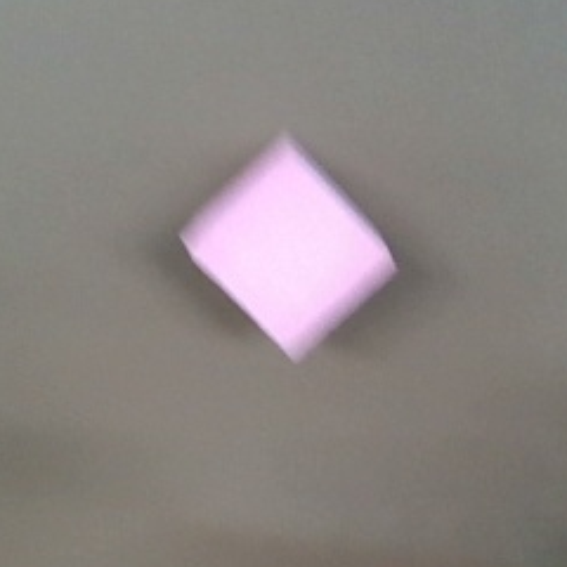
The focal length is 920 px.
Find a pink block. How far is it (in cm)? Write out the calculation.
Position in the image: (284, 242)
Endpoints: (236, 301), (344, 198)
Apparent size = sqrt((344 - 236)^2 + (301 - 198)^2) = 149 px
True size: about 6.1 cm
Distance = focal length * true size / apparent size = 920 * 6.1 / 149 = 37.7 cm
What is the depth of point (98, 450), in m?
0.462
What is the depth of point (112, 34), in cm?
40.2
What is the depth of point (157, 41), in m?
0.403
